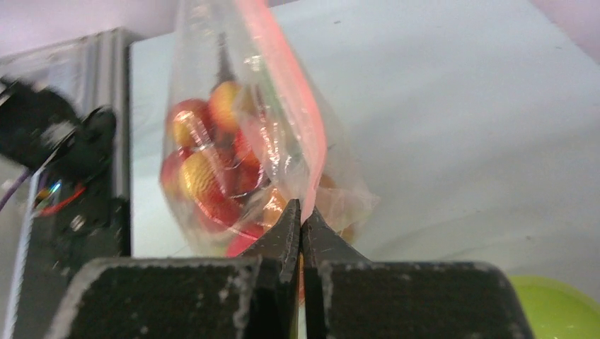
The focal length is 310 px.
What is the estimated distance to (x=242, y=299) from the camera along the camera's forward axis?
1.25 inches

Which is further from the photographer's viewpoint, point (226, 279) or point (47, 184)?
point (47, 184)

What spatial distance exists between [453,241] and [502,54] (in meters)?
0.327

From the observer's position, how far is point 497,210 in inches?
14.15

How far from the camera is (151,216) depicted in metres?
0.394

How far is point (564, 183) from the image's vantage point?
14.52 inches

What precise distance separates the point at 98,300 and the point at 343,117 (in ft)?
1.395

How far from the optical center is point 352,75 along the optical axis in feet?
1.563

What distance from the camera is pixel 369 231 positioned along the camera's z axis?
0.360m

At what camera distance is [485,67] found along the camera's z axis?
1.519ft

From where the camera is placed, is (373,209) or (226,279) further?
(373,209)

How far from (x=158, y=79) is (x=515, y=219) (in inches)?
21.95

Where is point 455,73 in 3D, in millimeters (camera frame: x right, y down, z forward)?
(233, -148, 461)

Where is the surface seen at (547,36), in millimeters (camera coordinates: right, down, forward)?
(396, -217, 485)

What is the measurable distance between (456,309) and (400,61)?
1.670 feet

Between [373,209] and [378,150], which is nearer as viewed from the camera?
[373,209]

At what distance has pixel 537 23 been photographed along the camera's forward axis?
499 millimetres
